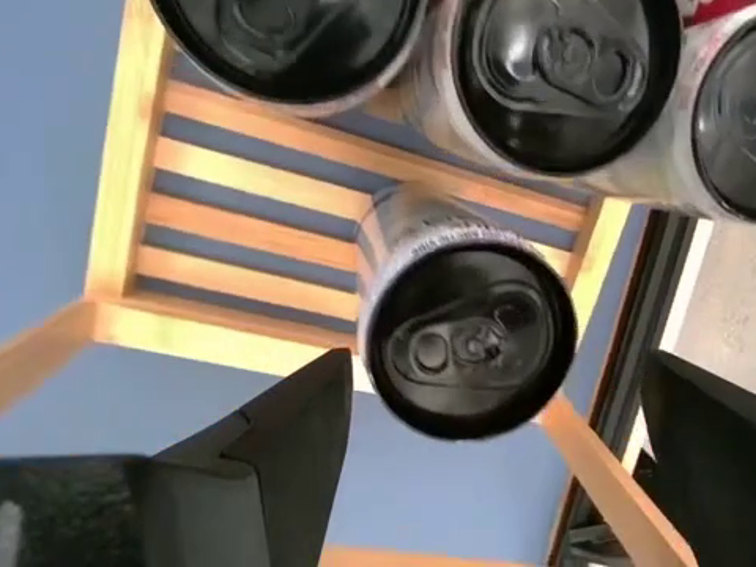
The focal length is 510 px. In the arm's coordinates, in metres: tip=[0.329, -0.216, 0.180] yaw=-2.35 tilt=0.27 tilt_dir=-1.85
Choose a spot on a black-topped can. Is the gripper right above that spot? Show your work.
Black-topped can: pixel (471, 334)
Going straight down, the gripper lands at: (486, 354)
Gap right in the picture ≈ -0.004 m
Gap up in the picture ≈ 0.005 m
Picture right, in the arm's axes = (cos(yaw), sin(yaw)) = (cos(-2.35), sin(-2.35)) = (-0.703, -0.711)
Picture up, in the arm's axes = (-sin(yaw), cos(yaw)) = (0.711, -0.703)
Move = gap right × picture right + gap up × picture up = -0.004 × (-0.703, -0.711) + 0.005 × (0.711, -0.703) = (0.006, -0.001) m
Target = tip + move = (0.329, -0.216) + (0.006, -0.001) = (0.335, -0.217) m
Length of the move = √(0.006² + (-0.001)²) = 0.006 m
Lined up (within 0.02 m)? 0.006 < 0.02, so yes
